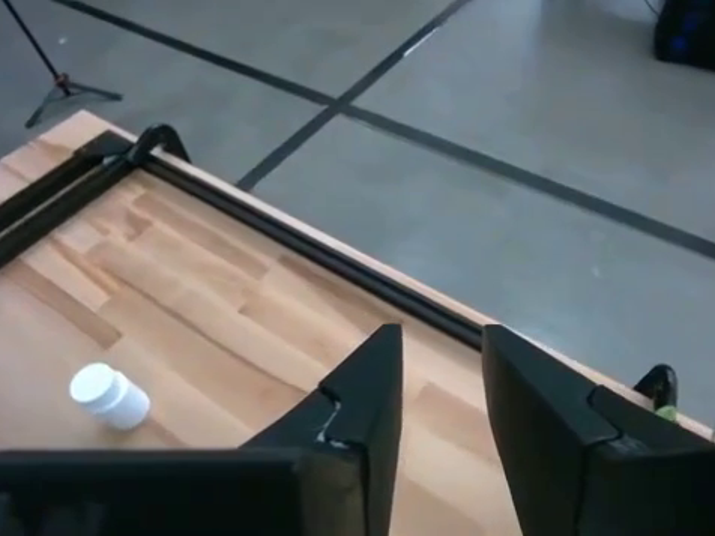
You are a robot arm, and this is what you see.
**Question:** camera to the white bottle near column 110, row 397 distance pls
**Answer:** Roughly 42.2 centimeters.

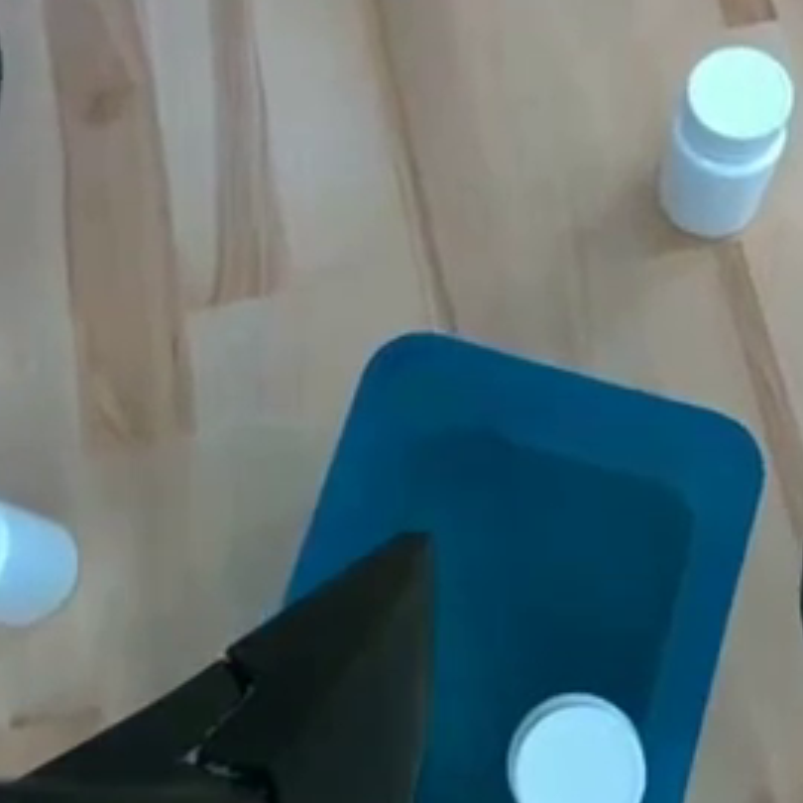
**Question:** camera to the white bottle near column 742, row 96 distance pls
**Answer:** Roughly 32.3 centimeters.

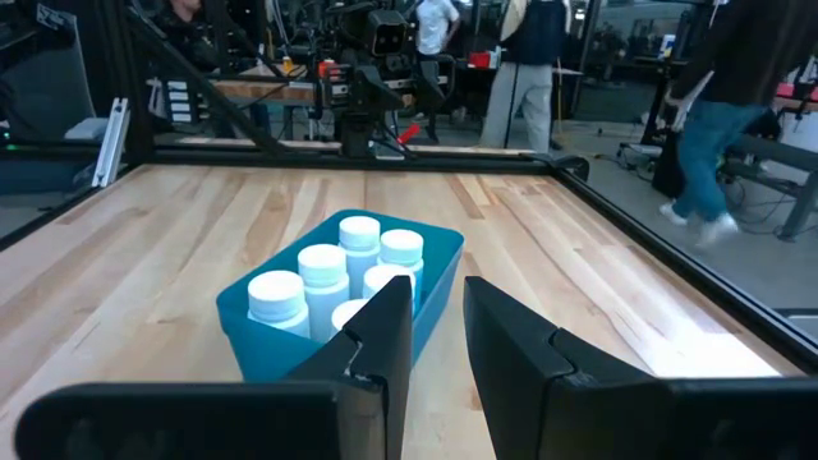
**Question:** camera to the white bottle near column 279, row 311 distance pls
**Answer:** Roughly 26.2 centimeters.

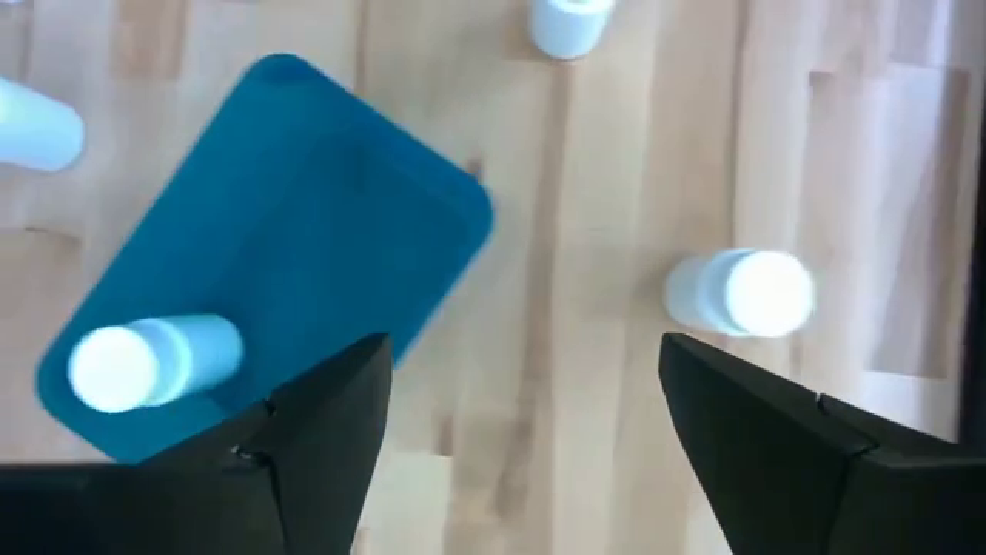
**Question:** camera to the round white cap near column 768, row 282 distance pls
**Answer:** Roughly 19.9 centimeters.

